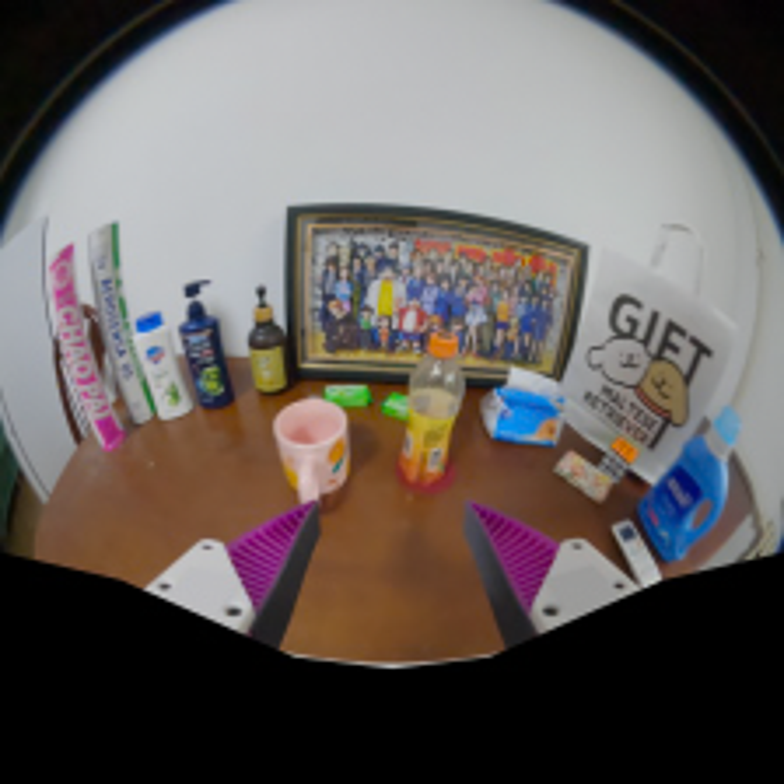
> Let me know the length of the pink mug. I need it in cm. Tell me briefly.
close to 12.8 centimetres
> distance camera the framed group photograph
I need it in cm. Tell me briefly.
56.1 centimetres.
